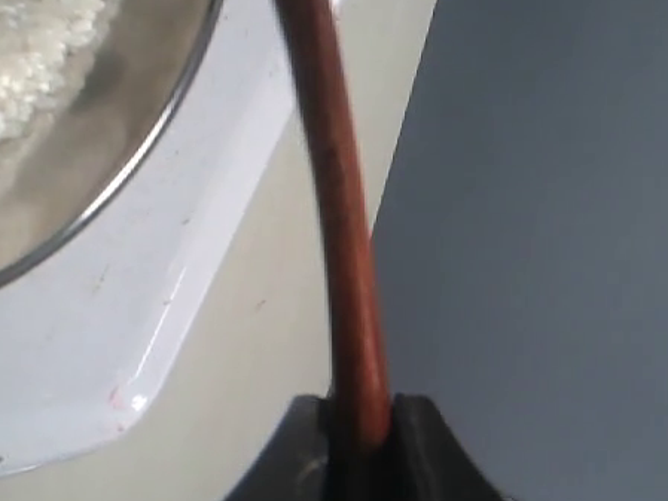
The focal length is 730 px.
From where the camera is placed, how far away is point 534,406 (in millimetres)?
959

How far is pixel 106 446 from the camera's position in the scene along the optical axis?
1.183 feet

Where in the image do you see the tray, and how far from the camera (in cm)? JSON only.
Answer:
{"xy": [143, 306], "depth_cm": 32.8}

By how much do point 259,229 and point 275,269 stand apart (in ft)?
0.17

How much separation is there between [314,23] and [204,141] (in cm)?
22.6

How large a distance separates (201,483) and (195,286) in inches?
8.12

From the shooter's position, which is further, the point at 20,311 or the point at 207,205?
the point at 207,205

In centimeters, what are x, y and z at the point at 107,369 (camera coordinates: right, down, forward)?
(-9.8, 5.2, 32.5)

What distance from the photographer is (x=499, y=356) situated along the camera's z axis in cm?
95.2

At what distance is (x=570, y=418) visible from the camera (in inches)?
36.94

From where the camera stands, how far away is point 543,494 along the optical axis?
3.328 ft

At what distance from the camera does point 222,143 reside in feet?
1.08

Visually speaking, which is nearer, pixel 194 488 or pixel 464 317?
pixel 194 488

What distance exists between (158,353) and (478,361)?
27.05 inches

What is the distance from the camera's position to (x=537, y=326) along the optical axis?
903 mm

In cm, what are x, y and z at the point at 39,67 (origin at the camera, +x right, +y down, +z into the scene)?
(-6.4, -4.0, 16.5)

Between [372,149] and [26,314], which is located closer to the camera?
[26,314]

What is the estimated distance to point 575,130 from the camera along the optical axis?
2.555 feet
